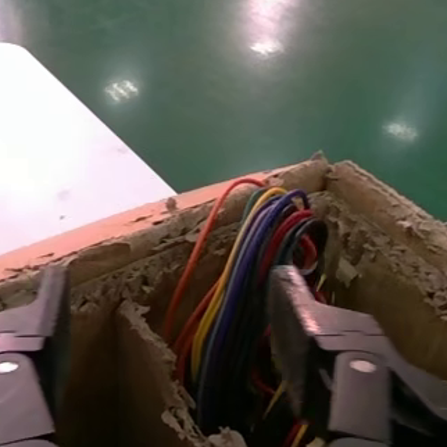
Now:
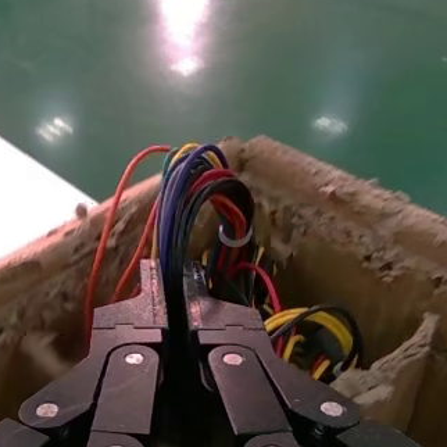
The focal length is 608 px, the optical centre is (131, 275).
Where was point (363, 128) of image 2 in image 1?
[433, 140]
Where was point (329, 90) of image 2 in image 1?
[406, 97]
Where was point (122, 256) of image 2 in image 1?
[205, 253]
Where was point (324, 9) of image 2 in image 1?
[419, 10]
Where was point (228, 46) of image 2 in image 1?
[313, 34]
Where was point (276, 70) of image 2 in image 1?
[358, 67]
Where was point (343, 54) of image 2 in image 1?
[430, 62]
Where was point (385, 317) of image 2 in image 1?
[435, 351]
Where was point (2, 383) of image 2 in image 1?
[76, 348]
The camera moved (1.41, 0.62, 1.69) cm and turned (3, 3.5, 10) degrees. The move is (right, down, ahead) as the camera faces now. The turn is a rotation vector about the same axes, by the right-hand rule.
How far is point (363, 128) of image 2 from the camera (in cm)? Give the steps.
In image 1: (433, 140)
Lens distortion: small
Without the rotation = (433, 140) rotated by (-3, -3.5, -10) degrees = (361, 131)
Parallax in y = 131 - 128 = 3 px, too small to triangulate
Depth by eye ≈ 188.6 cm
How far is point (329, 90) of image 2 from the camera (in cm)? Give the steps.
In image 1: (406, 97)
Lens distortion: small
Without the rotation = (406, 97) rotated by (-3, -3.5, -10) degrees = (328, 95)
Parallax in y = 95 - 90 = 5 px, too small to triangulate
Depth by eye ≈ 205.5 cm
